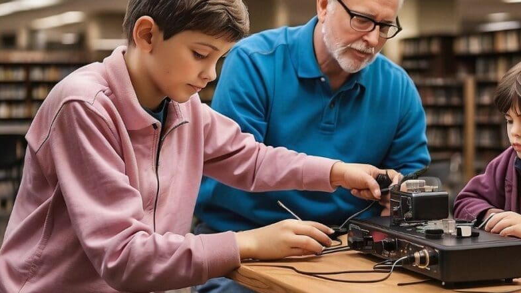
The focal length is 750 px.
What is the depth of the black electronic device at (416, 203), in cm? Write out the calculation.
Opposite edges: (389, 200), (449, 200)
Real size ≈ 11.6 cm
Size in the image = 449 - 389 = 60 px
Depth = focal length × real size / size in the image = 750 × 11.6 / 60 = 145.0 cm
